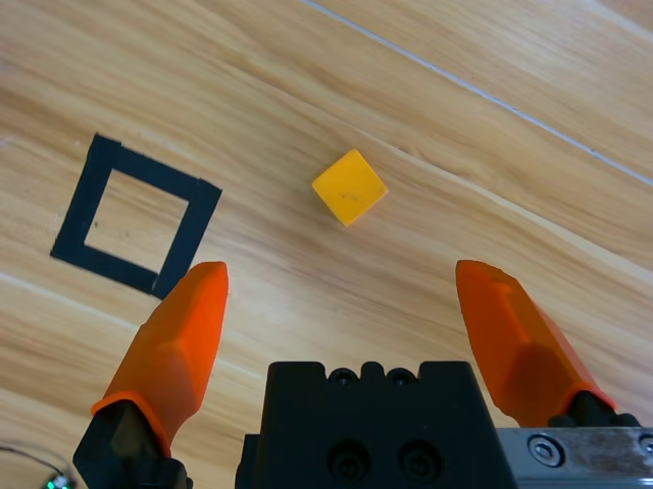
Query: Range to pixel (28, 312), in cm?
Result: About 31.4 cm.
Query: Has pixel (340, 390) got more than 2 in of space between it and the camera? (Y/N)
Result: Y.
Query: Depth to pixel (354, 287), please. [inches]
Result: About 13.0 in.
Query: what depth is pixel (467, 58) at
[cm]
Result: About 30.9 cm.
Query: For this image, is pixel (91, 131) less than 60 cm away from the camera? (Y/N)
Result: Y.
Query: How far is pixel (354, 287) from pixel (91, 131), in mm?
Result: About 236 mm.
